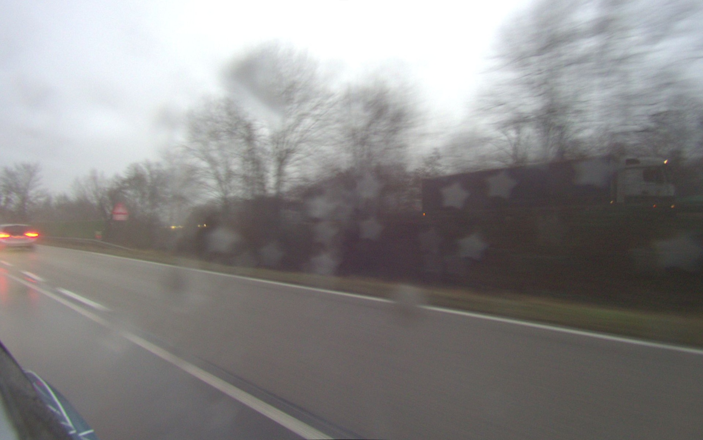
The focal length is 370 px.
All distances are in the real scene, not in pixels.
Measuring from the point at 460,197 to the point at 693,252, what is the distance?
522 cm

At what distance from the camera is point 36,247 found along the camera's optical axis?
20.2 meters

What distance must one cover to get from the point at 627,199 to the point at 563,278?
7.47ft

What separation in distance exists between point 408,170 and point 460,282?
14.8 feet

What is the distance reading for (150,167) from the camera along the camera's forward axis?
56141 millimetres

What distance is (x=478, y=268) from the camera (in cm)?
1044

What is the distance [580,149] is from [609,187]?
141cm

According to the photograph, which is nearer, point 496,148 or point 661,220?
point 661,220

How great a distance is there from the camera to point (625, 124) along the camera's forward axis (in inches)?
439

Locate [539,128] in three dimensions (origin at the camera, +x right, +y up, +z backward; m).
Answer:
(6.59, 2.97, -12.45)

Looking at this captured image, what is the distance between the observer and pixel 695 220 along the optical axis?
7.58 metres

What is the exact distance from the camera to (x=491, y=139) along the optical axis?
492 inches

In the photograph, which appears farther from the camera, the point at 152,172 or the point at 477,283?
the point at 152,172

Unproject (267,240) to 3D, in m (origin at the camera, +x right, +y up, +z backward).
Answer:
(-3.74, -1.02, -17.48)

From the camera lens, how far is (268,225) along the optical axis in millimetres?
16881

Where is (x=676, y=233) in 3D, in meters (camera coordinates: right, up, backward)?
(6.99, -0.30, -7.73)

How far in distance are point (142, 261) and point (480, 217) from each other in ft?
42.7

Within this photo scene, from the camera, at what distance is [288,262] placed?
14.3m

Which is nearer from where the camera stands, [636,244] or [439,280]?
[636,244]

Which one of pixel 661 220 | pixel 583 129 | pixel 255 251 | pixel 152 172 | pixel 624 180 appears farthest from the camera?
pixel 152 172

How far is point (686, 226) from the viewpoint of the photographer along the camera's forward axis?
303 inches

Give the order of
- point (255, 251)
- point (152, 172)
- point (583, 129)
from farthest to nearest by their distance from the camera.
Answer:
point (152, 172), point (255, 251), point (583, 129)

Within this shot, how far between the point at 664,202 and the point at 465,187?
15.6ft
